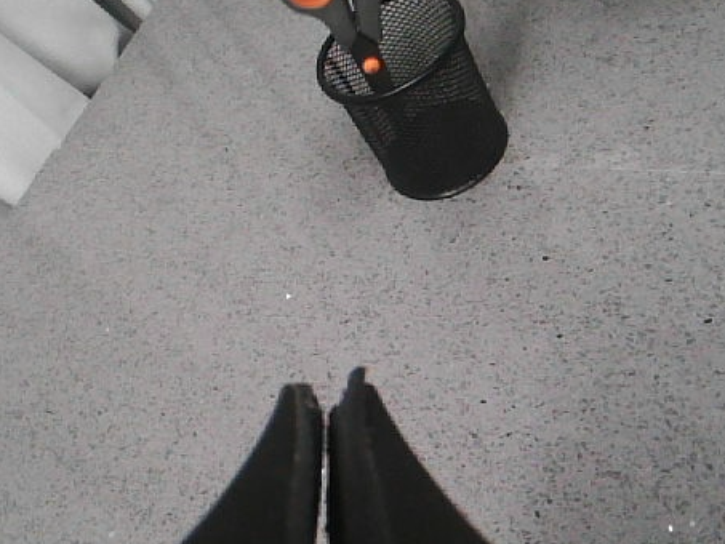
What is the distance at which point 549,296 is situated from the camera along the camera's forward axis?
16.42 inches

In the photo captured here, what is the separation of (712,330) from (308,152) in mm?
296

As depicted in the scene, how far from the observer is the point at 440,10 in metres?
0.44

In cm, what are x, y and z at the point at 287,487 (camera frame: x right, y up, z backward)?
(-0.8, -2.2, -8.4)

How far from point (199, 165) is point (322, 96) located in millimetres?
111

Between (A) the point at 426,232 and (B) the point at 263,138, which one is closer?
(A) the point at 426,232

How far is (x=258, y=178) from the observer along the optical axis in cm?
57.0

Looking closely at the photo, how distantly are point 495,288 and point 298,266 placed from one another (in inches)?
5.31

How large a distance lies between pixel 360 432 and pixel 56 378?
49.8 centimetres

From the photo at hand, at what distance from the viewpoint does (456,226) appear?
46.7 centimetres

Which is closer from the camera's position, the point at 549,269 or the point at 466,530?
the point at 466,530

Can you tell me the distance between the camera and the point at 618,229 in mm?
421

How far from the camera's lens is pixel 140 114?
683mm

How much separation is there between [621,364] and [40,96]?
54.8 centimetres

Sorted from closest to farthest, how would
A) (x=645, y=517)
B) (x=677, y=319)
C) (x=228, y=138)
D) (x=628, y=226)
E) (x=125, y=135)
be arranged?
(x=645, y=517) < (x=677, y=319) < (x=628, y=226) < (x=228, y=138) < (x=125, y=135)

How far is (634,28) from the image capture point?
491 mm

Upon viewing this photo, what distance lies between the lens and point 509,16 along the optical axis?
1.789 ft

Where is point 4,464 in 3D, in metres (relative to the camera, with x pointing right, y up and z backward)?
(-0.235, -0.126, -0.521)

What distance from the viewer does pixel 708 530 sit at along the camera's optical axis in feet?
1.09

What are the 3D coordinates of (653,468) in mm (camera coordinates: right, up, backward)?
(124, -83, -352)

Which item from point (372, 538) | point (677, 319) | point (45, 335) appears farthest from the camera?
point (45, 335)

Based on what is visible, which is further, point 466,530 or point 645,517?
point 645,517

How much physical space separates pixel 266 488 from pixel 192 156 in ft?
1.84
